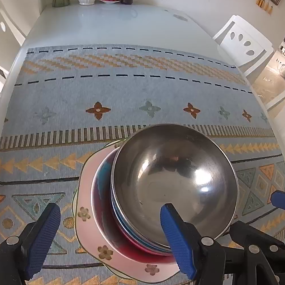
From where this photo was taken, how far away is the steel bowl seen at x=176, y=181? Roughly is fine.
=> about 0.17 metres
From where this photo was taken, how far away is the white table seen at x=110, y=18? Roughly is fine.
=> about 0.55 metres
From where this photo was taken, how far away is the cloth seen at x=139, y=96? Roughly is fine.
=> about 0.35 metres
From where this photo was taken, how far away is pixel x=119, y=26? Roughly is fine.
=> about 0.52 metres
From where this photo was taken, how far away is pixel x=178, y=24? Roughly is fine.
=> about 0.67 metres
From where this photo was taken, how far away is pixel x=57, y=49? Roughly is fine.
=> about 0.38 metres
